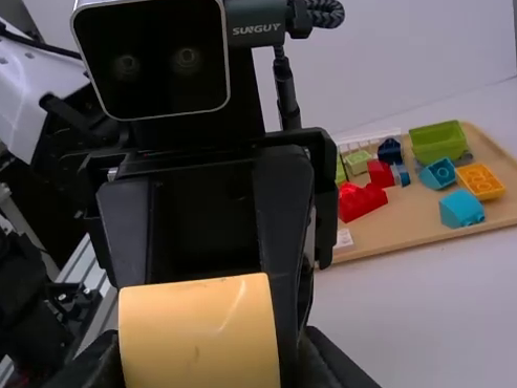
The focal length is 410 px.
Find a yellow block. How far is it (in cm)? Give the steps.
Pixel: (197, 340)
Opposite edges: (123, 374), (277, 358)
Size in the image = sqrt((277 - 123)**2 + (374 - 358)**2) = 155 px
Real size ~ 3.3 cm
Distance from the camera = focal length * real size / size in the image = 410 * 3.3 / 155 = 8.7 cm
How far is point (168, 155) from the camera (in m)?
0.160
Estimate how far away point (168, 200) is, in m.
0.152
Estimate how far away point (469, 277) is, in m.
0.398
